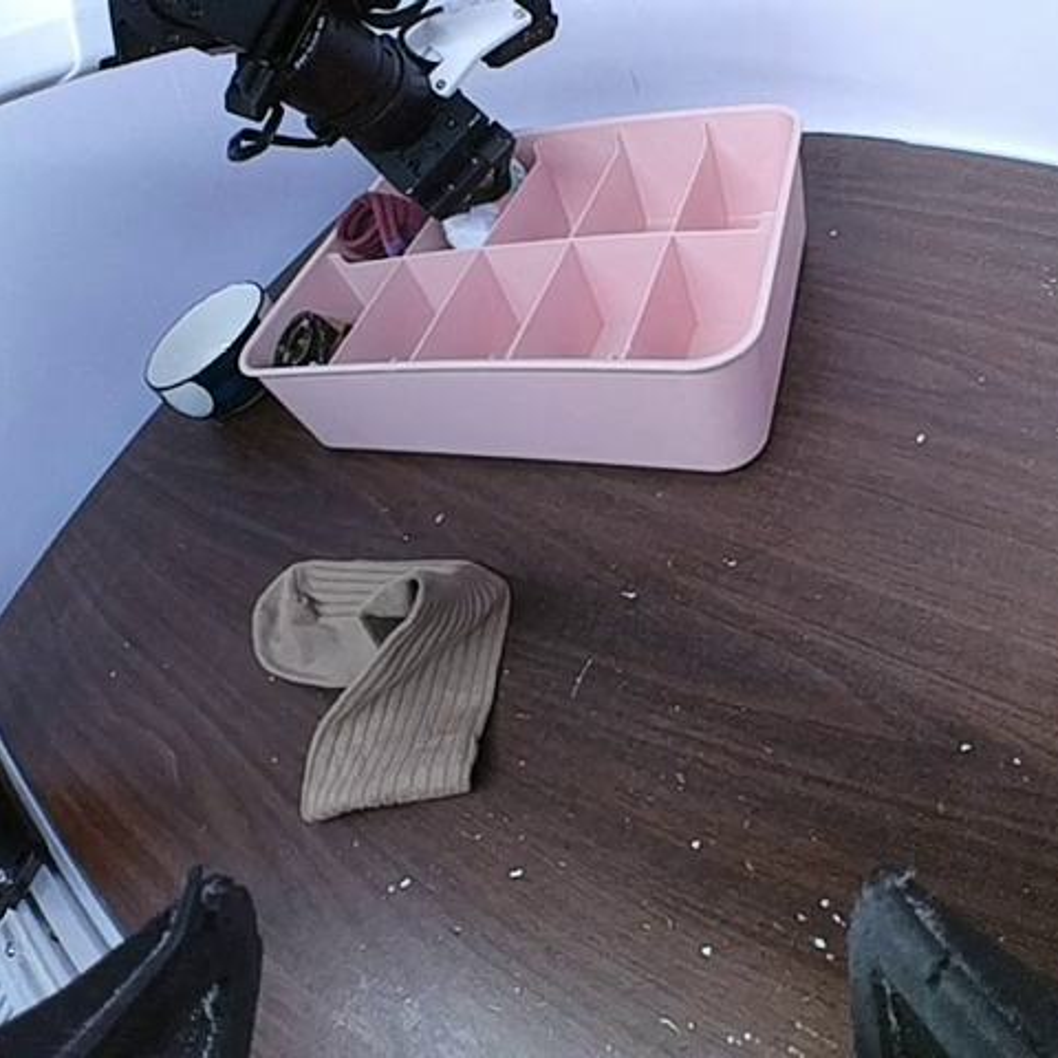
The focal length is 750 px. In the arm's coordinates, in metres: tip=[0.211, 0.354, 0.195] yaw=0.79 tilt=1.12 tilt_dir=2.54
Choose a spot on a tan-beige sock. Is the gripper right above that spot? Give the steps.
Tan-beige sock: at (402, 633)
Going straight down, the gripper lands at: (729, 979)
Gap right in the image ≈ -0.105 m
Gap up in the image ≈ 0.136 m
Image right, in the arm's axes = (cos(yaw), sin(yaw)) = (cos(0.79), sin(0.79)) = (0.704, 0.710)
Image up, in the arm's axes = (-sin(yaw), cos(yaw)) = (-0.710, 0.704)
Move = gap right × image right + gap up × image up = -0.105 × (0.704, 0.710) + 0.136 × (-0.710, 0.704) = (-0.170, 0.021) m
Goal = tip + move = (0.211, 0.354) + (-0.170, 0.021) = (0.041, 0.375) m
Distance to move = √((-0.170)² + 0.021²) = 0.171 m
Lined up (within 0.02 m)? 0.171 ≥ 0.02, so no
